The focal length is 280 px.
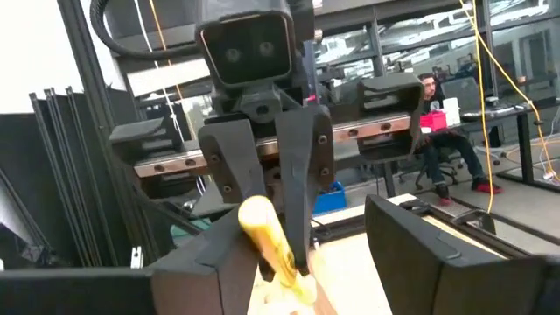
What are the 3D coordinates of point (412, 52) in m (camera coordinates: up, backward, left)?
(1.431, -3.793, -1.697)

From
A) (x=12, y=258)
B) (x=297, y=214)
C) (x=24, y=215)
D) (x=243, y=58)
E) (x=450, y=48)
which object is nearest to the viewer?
(x=297, y=214)

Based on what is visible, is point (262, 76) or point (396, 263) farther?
point (262, 76)

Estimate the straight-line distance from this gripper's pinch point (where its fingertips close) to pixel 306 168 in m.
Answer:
0.031

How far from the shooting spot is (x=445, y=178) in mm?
3248

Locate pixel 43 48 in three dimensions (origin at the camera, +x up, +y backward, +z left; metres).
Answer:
(1.095, -2.796, 2.430)

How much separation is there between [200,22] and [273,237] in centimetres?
10.9

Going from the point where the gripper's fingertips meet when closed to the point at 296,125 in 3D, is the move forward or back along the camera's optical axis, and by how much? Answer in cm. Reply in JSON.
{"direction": "forward", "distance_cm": 3.8}

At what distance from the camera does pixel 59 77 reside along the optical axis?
2857 millimetres

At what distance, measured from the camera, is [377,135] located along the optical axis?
190 mm

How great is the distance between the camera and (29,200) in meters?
2.669

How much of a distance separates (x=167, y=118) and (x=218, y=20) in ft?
0.217

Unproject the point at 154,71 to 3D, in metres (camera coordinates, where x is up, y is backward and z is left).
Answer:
(1.237, -4.006, 1.881)

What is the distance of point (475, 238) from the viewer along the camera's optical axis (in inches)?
23.21

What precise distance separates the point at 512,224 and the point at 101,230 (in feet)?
12.096

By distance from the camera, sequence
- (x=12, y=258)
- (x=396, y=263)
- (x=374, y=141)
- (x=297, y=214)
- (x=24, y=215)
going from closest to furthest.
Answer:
(x=396, y=263), (x=297, y=214), (x=374, y=141), (x=12, y=258), (x=24, y=215)

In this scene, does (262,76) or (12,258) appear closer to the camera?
(262,76)

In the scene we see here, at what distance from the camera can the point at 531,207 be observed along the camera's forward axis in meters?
2.390

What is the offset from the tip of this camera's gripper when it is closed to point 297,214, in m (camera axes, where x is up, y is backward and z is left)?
(-0.006, -0.016, 0.006)

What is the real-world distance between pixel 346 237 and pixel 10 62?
356.9 centimetres

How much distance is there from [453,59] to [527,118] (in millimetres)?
1394

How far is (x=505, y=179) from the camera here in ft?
10.190

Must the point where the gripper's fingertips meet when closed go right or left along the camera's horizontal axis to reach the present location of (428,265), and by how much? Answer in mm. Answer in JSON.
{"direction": "right", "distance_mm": 22}

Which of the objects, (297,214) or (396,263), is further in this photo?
(297,214)

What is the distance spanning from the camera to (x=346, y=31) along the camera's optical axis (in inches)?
152.26

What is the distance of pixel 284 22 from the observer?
142 mm
